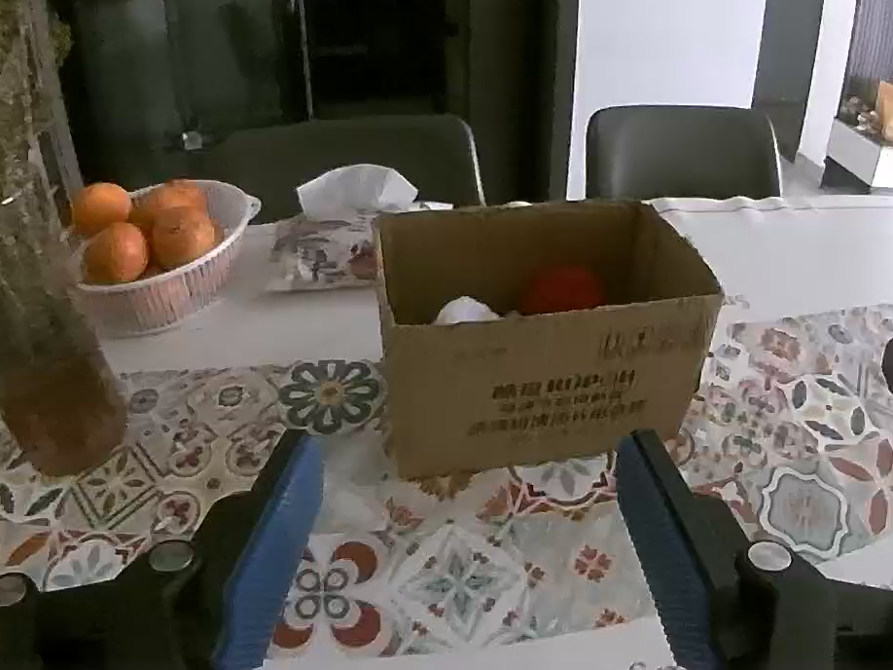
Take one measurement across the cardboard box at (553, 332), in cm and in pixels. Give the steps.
Actual span: about 20.6 cm
Opposite edges: (542, 204), (564, 457)
Span in pixels = sqrt((564 - 542)^2 + (457 - 204)^2) = 254 px
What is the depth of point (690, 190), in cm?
89.9
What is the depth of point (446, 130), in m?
0.80
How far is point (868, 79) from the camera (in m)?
2.42
